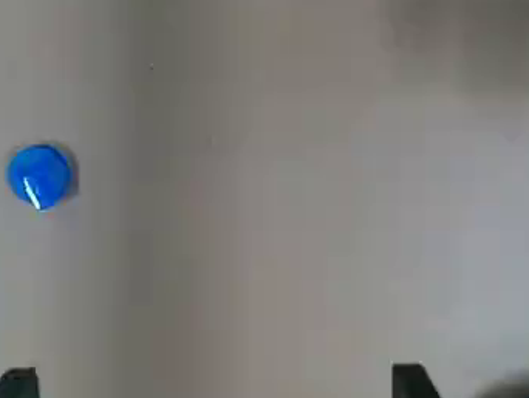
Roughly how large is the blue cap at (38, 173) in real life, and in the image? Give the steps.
Real size ≈ 6.5 cm
Edges: (17, 152), (62, 197)
Size in the image = sqrt((62 - 17)^2 + (197 - 152)^2) = 64 px
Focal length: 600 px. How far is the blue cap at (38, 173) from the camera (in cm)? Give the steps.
Depth = focal length * real size / size in the image = 600 * 6.5 / 64 = 60.9 cm
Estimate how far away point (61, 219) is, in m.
0.640
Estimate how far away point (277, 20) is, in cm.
62.0
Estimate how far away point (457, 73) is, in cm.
62.3
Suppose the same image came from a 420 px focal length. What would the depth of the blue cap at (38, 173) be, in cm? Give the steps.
Depth = focal length * real size / size in the image = 420 * 6.5 / 64 = 42.7 cm
